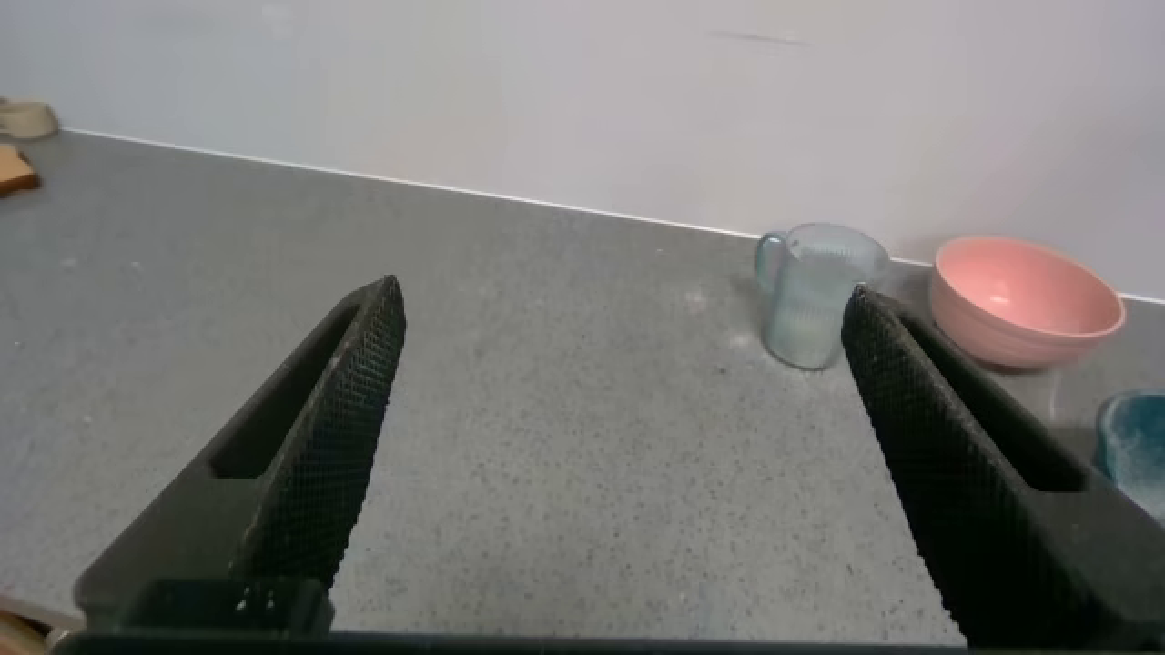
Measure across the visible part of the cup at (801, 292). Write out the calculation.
True size: about 12.3 cm
Endpoints: (770, 349), (837, 226)
Size in the image = sqrt((837 - 770)^2 + (349 - 226)^2) = 140 px
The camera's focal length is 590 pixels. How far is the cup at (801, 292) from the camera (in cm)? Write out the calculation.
Depth = focal length * true size / size in the image = 590 * 12.3 / 140 = 51.8 cm
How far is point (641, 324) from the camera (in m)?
0.575
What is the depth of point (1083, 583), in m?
0.064
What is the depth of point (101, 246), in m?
0.655
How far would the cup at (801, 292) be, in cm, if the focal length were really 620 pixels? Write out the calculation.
Depth = focal length * true size / size in the image = 620 * 12.3 / 140 = 54.5 cm
